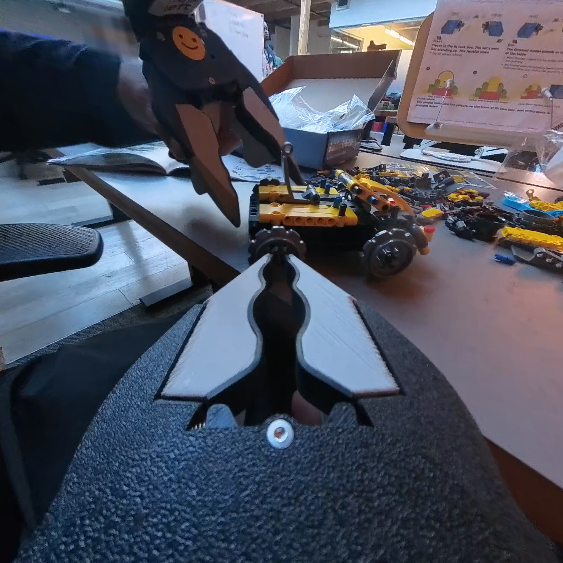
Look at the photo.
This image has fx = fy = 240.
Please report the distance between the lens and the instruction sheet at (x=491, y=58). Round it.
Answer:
46 centimetres
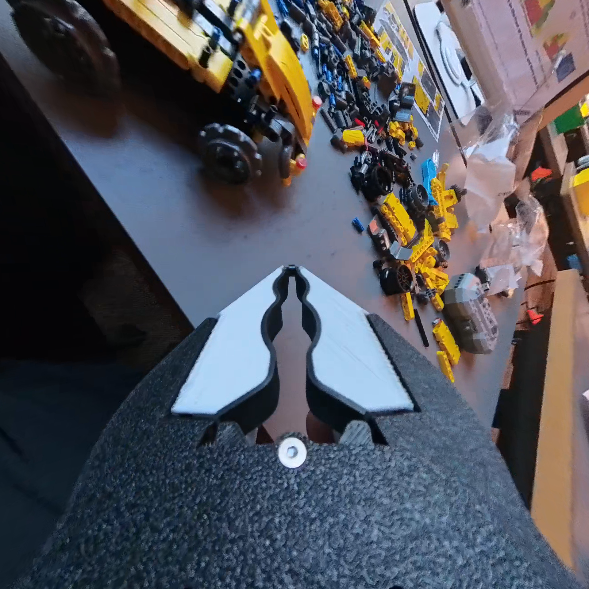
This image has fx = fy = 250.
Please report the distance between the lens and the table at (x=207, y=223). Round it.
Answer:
16 centimetres
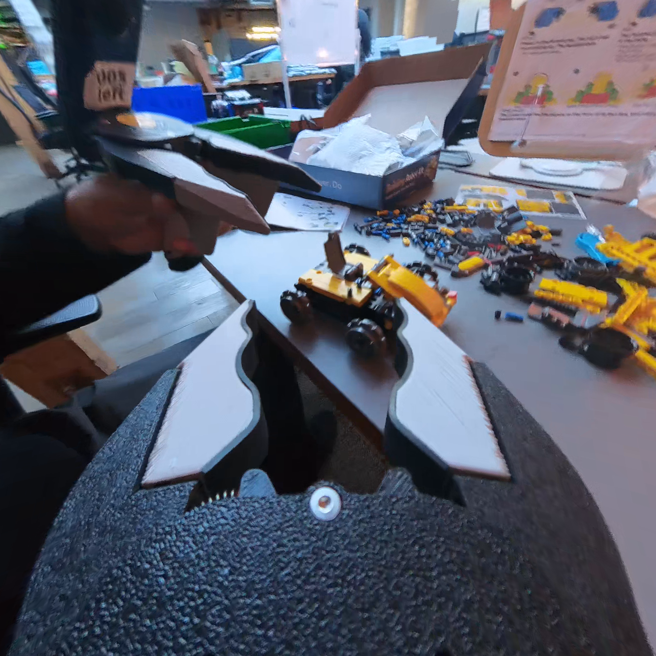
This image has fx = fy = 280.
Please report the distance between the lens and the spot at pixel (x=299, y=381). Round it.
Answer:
106 centimetres
